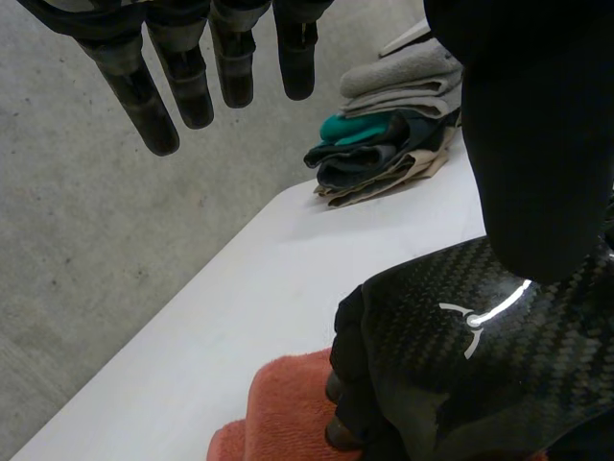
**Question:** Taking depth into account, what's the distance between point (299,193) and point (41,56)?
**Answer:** 53.6 cm

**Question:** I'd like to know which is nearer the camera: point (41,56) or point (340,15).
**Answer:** point (41,56)

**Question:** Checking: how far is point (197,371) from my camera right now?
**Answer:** 44.4 cm

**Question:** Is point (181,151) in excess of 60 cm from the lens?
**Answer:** yep

